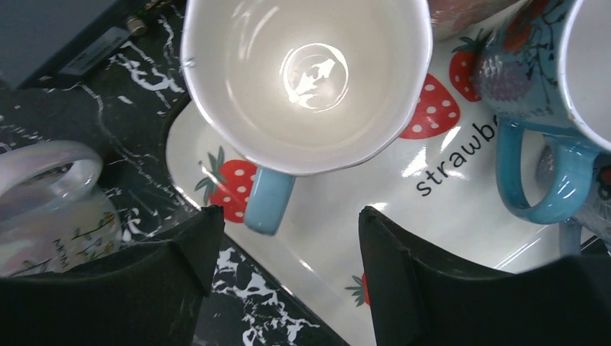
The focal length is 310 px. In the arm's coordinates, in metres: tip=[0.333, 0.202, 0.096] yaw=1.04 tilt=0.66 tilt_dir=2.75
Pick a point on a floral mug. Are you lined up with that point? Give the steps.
Floral mug: at (60, 225)
Going straight down, the gripper lands at: (289, 213)
Offset right in the image ≈ -0.152 m
Offset up in the image ≈ -0.022 m
Image right, in the arm's axes = (cos(yaw), sin(yaw)) = (cos(1.04), sin(1.04)) = (0.506, 0.862)
Image up, in the arm's axes = (-sin(yaw), cos(yaw)) = (-0.862, 0.506)
Move = offset right × image right + offset up × image up = -0.152 × (0.506, 0.862) + (-0.022) × (-0.862, 0.506) = (-0.058, -0.142) m
Goal = tip + move = (0.333, 0.202) + (-0.058, -0.142) = (0.275, 0.060) m
Length of the move = √((-0.058)² + (-0.142)²) = 0.153 m
Lined up (within 0.02 m)? 0.153 ≥ 0.02, so no
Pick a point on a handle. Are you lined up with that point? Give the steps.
Handle: at (272, 185)
Going straight down, the gripper lands at: (289, 213)
Offset right in the image ≈ -0.003 m
Offset up in the image ≈ 0.019 m
Image right, in the arm's axes = (cos(yaw), sin(yaw)) = (cos(1.04), sin(1.04)) = (0.506, 0.862)
Image up, in the arm's axes = (-sin(yaw), cos(yaw)) = (-0.862, 0.506)
Move = offset right × image right + offset up × image up = -0.003 × (0.506, 0.862) + 0.019 × (-0.862, 0.506) = (-0.018, 0.007) m
Goal = tip + move = (0.333, 0.202) + (-0.018, 0.007) = (0.315, 0.209) m
Length of the move = √((-0.018)² + 0.007²) = 0.019 m
Lined up (within 0.02 m)? 0.019 < 0.02, so yes
